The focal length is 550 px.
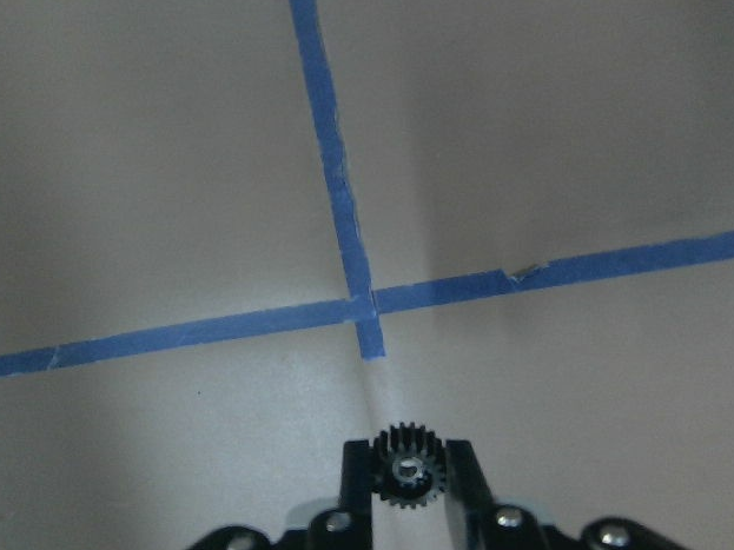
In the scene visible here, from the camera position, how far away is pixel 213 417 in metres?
0.232

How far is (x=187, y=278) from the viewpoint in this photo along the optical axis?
0.222 m

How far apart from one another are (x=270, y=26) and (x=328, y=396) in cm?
14.4

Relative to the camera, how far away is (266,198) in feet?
0.696

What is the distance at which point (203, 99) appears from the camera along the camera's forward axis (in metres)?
0.209

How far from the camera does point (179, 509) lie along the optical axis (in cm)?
24.2

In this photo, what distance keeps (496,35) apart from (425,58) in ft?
0.083

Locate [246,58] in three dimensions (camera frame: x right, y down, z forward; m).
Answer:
(-0.045, -0.081, 0.204)

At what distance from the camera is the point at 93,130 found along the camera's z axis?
0.216 m

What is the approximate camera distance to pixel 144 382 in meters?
0.233

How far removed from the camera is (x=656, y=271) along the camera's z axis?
0.199m

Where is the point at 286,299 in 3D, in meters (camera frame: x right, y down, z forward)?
(-0.032, 0.010, 0.219)

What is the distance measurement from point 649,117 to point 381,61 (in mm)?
96

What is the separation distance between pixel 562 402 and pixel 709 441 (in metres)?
0.057

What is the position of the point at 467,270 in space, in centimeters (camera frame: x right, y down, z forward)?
(3.8, -0.2, 20.7)

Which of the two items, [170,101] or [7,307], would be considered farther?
[7,307]

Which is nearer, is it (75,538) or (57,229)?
(57,229)

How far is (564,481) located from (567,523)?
19 millimetres

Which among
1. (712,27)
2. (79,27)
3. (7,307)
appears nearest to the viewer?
(712,27)

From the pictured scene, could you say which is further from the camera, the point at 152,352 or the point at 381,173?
the point at 152,352

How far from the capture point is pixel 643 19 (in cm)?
18.4

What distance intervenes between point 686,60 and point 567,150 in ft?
0.155

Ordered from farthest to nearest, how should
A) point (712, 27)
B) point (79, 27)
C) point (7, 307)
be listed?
point (7, 307) > point (79, 27) > point (712, 27)
